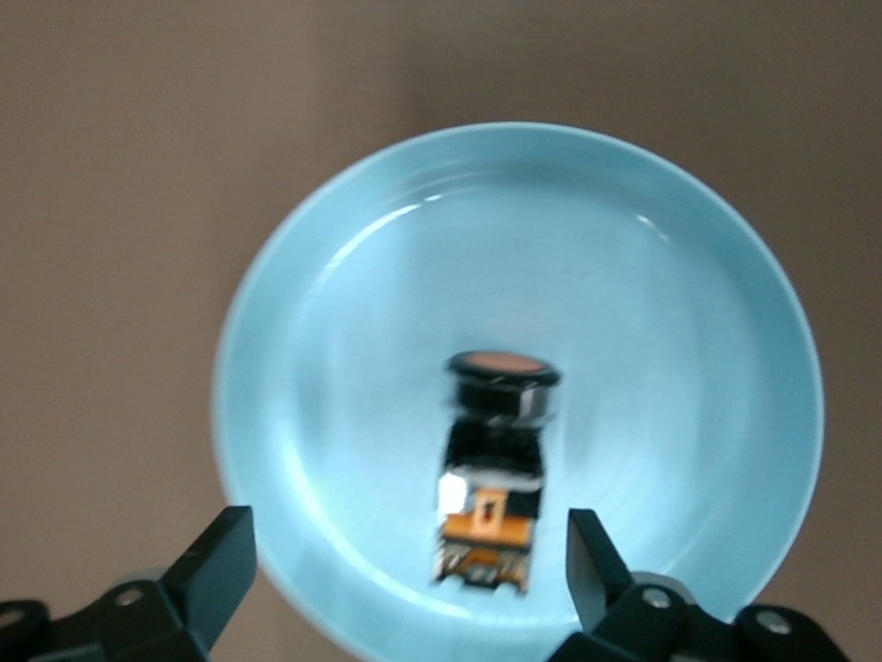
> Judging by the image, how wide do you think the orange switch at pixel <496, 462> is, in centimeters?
~2.9 centimeters
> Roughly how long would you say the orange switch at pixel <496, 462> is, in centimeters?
~7.1 centimeters
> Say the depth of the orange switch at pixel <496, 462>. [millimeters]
~155 millimeters
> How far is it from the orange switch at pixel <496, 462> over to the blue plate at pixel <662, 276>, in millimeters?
~75 millimeters
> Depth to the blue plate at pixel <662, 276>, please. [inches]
~6.4 inches
